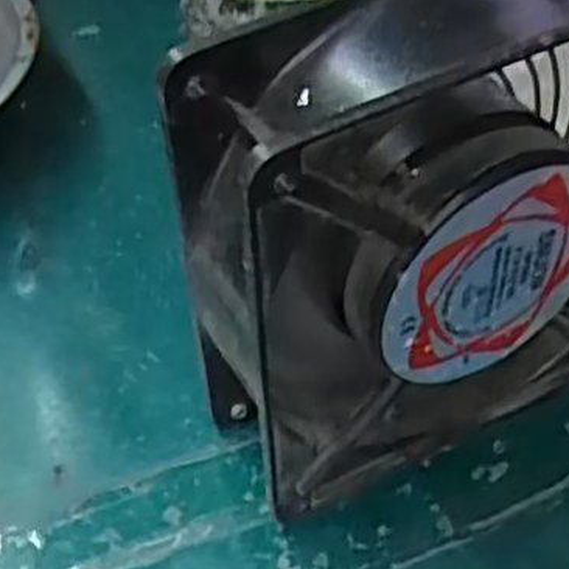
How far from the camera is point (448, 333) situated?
221 millimetres

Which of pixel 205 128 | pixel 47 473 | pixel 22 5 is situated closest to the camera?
pixel 205 128

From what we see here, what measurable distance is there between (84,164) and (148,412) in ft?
0.38

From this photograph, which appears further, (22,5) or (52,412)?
(22,5)

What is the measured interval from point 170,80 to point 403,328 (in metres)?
0.07

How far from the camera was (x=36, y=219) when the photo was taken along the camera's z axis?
319 mm

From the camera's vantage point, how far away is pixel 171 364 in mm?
278

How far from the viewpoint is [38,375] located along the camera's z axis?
0.903 ft

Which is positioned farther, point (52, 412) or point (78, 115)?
point (78, 115)

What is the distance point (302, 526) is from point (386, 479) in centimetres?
2.6

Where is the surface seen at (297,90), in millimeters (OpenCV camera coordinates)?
(2, -38, 187)

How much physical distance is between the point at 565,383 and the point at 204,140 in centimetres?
13.5

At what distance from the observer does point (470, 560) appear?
0.24 m

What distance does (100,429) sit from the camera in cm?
26.3

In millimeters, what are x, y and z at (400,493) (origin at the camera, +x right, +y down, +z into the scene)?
(30, 55, 249)

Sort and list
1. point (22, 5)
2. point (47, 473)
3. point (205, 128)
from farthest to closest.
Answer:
point (22, 5) → point (47, 473) → point (205, 128)

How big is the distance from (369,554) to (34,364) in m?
0.11

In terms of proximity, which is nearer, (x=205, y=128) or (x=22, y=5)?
(x=205, y=128)

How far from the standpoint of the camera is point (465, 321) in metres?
0.22

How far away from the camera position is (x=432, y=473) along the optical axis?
253 mm

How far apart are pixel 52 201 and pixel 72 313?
53 mm

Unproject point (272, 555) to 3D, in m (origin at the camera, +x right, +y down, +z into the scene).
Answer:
(-0.003, 0.069, 0.237)

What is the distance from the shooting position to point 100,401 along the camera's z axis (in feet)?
0.89
